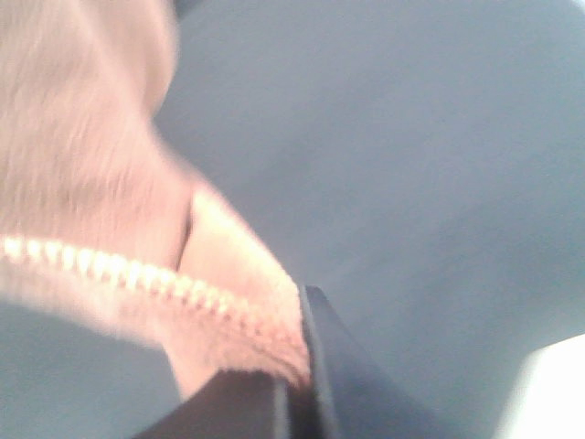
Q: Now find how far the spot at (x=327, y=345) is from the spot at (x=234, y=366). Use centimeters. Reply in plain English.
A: Straight-line distance, the spot at (x=234, y=366) to the spot at (x=327, y=345): 1.8 cm.
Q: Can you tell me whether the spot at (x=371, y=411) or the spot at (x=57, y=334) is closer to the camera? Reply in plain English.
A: Of the two, the spot at (x=371, y=411) and the spot at (x=57, y=334), the one nearest the camera is the spot at (x=371, y=411).
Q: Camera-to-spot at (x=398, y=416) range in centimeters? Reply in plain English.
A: The distance between the lens and the spot at (x=398, y=416) is 6.5 cm.
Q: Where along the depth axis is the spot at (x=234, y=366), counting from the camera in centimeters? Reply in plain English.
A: Seen from the camera, the spot at (x=234, y=366) lies at a depth of 8.0 cm.
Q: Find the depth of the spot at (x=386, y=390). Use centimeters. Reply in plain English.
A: Judging by eye, the spot at (x=386, y=390) is 7.3 cm from the camera.
